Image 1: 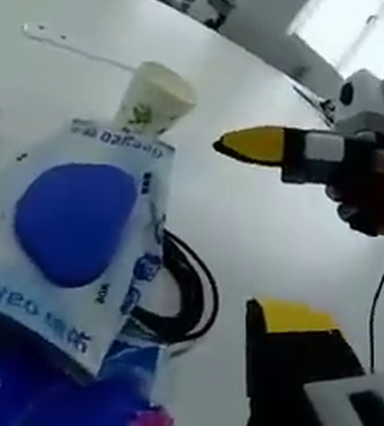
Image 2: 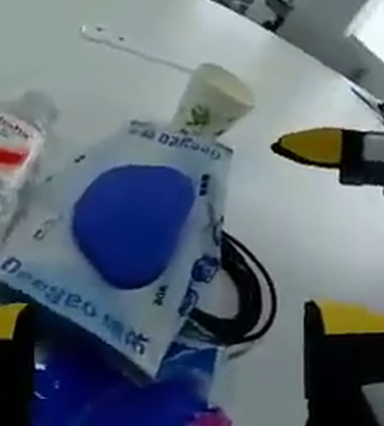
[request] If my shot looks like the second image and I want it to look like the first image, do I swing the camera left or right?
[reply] right
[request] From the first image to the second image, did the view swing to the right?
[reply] no
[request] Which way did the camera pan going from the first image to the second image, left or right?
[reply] left
